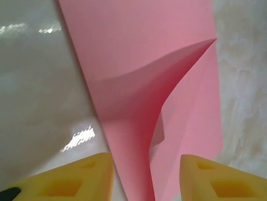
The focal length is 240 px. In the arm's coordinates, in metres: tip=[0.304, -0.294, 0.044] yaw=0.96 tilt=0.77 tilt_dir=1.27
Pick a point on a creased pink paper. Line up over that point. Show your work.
Creased pink paper: pixel (137, 23)
Going straight down, the gripper lands at: (105, 138)
Gap right in the image ≈ 0.020 m
Gap up in the image ≈ 0.055 m
Image right, in the arm's axes = (cos(yaw), sin(yaw)) = (cos(0.96), sin(0.96)) = (0.574, 0.819)
Image up, in the arm's axes = (-sin(yaw), cos(yaw)) = (-0.819, 0.574)
Move = gap right × image right + gap up × image up = 0.020 × (0.574, 0.819) + 0.055 × (-0.819, 0.574) = (-0.034, 0.048) m
Target = tip + move = (0.304, -0.294) + (-0.034, 0.048) = (0.270, -0.246) m
Distance to move = √((-0.034)² + 0.048²) = 0.059 m
Lined up already (within 0.02 m)? 0.059 ≥ 0.02, so no
